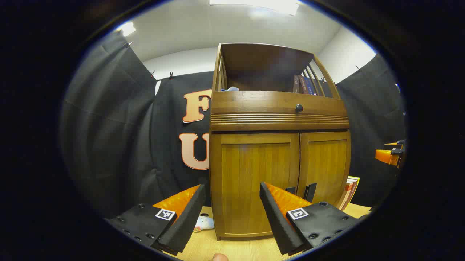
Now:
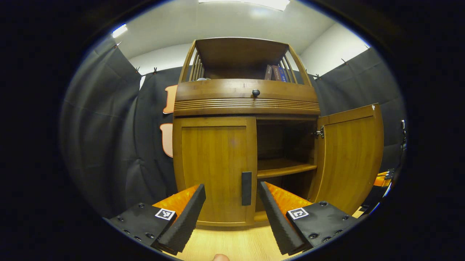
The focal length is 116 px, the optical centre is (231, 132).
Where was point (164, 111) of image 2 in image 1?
[184, 120]
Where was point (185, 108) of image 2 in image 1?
[225, 122]
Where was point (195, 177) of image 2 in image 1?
[234, 194]
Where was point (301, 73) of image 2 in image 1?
[329, 84]
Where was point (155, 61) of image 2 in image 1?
[170, 66]
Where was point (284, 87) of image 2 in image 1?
[321, 101]
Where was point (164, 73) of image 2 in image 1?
[180, 78]
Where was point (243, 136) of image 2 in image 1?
[287, 153]
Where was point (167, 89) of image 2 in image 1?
[186, 96]
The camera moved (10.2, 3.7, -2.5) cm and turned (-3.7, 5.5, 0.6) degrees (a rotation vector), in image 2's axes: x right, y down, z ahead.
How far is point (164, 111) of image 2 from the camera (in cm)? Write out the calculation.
In image 1: (184, 120)
Lens distortion: too large to triangulate
Estimated depth: about 85.5 cm
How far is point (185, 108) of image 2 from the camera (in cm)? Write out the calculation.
In image 1: (225, 122)
Lens distortion: too large to triangulate
Estimated depth: about 35.9 cm
